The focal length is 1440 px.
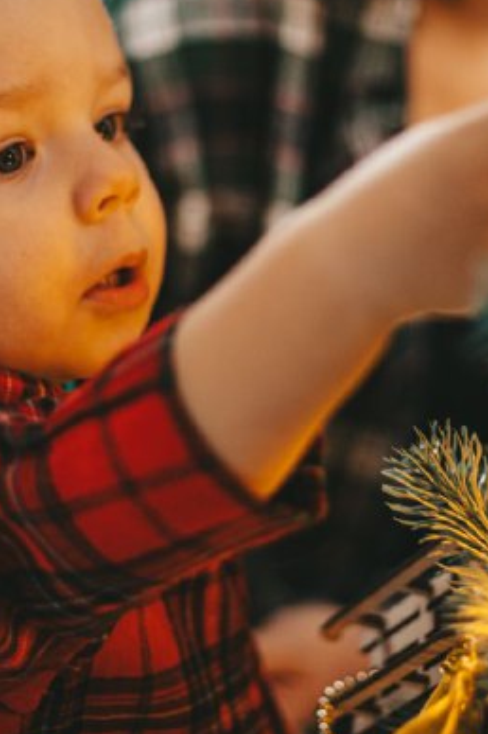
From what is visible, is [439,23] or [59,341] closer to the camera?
[59,341]

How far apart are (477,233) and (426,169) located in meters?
0.02

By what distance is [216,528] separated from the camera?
0.45 m

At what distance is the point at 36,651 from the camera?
0.51 metres

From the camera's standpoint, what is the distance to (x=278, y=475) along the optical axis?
1.45ft

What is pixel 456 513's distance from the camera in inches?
21.9

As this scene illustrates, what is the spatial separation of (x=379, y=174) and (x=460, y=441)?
24 cm

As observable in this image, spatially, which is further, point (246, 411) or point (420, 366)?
point (420, 366)

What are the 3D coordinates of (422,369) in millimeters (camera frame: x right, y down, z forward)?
(137, 2, 1111)

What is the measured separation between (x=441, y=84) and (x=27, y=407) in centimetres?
72

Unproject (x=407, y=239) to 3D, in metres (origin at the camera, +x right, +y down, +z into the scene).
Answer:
(0.05, -0.04, 0.40)

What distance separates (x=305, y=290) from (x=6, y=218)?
149mm

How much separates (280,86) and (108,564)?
0.74m

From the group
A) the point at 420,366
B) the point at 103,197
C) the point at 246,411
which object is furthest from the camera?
the point at 420,366

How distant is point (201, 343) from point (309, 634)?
47 centimetres

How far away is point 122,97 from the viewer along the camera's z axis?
55 centimetres

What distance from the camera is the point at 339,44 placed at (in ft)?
3.77

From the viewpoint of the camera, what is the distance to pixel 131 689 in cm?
60

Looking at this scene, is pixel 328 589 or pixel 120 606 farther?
pixel 328 589

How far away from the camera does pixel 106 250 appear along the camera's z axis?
0.53 metres

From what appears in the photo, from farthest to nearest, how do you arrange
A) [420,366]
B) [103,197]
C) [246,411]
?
[420,366]
[103,197]
[246,411]

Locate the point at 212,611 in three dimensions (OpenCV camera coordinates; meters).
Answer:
(-0.01, 0.11, 0.63)

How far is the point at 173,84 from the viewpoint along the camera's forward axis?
1133mm
